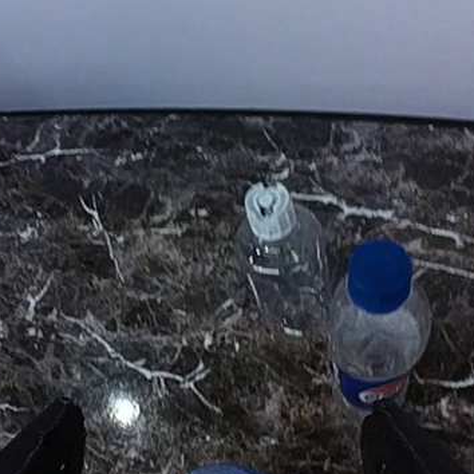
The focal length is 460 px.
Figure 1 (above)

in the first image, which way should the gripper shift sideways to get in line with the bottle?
Right.
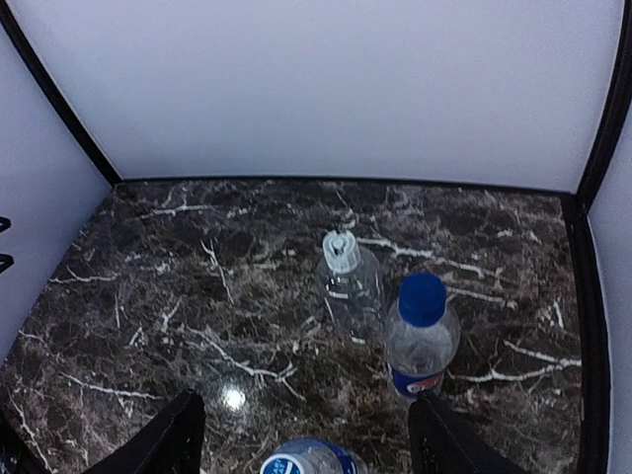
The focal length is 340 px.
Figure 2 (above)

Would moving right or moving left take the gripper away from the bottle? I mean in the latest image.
Left.
